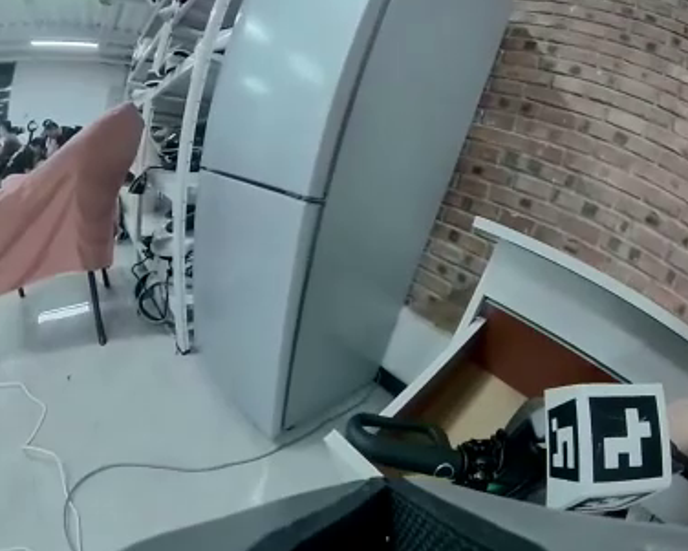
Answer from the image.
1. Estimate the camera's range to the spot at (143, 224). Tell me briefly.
It's roughly 168.3 cm from the lens.
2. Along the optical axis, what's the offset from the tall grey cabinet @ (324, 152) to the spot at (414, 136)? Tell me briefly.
About 16.2 cm.
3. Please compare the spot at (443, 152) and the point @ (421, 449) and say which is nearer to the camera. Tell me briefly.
The point @ (421, 449) sits closer.
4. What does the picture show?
A room with a tall grey two-door unit by a brick wall, an open drawer, a black-and-white marker cube, a pinkish cloth and cables on the floor.
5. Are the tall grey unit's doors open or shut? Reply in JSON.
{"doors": "shut"}
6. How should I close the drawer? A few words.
Clear the opening, then push gently.
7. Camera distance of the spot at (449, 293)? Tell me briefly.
Close to 94.8 cm.
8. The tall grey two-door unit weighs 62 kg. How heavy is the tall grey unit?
It weighs 62 kg.
